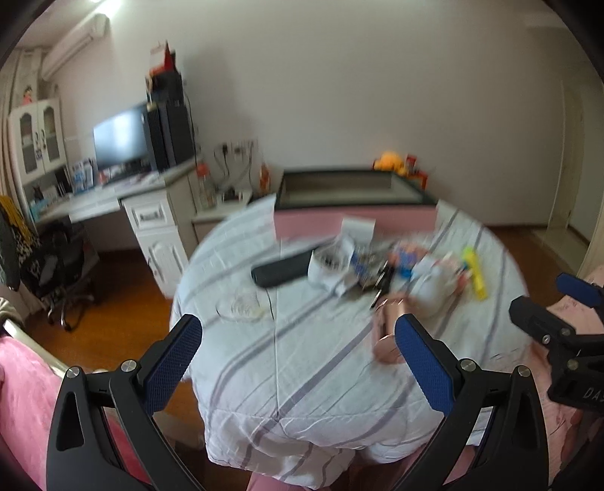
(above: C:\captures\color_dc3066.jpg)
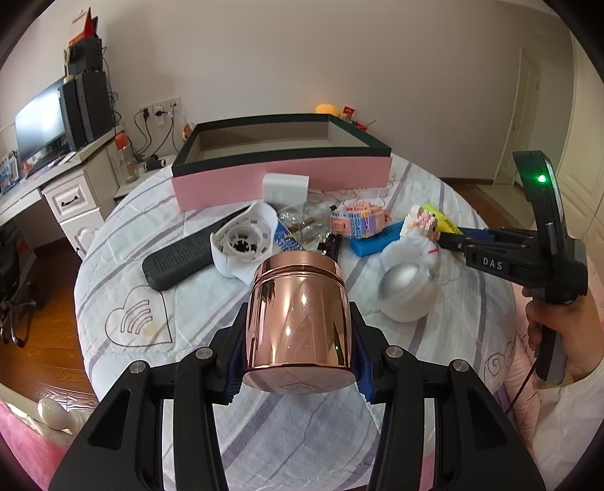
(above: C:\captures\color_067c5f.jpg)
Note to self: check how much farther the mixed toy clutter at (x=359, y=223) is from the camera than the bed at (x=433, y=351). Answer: 0.066 m
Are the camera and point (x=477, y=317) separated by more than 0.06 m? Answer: yes
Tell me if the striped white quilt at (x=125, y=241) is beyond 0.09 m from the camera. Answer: yes
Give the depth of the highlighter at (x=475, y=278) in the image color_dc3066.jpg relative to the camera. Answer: 0.229 m
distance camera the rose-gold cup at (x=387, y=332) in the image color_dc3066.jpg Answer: 0.175 m
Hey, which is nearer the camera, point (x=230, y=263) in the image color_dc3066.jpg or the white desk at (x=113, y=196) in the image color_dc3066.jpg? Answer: point (x=230, y=263) in the image color_dc3066.jpg
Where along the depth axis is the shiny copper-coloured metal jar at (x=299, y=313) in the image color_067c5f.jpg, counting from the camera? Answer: 0.083 m
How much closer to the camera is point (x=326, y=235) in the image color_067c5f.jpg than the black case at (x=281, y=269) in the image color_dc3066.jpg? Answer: 0.081 m
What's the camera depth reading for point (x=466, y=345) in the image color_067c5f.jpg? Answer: 0.131 m
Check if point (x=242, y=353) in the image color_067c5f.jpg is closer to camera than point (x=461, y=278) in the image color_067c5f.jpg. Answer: yes
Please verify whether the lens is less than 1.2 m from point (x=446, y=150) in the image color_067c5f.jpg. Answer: no
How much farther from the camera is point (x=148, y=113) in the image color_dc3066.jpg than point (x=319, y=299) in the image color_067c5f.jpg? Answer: 0.787 m
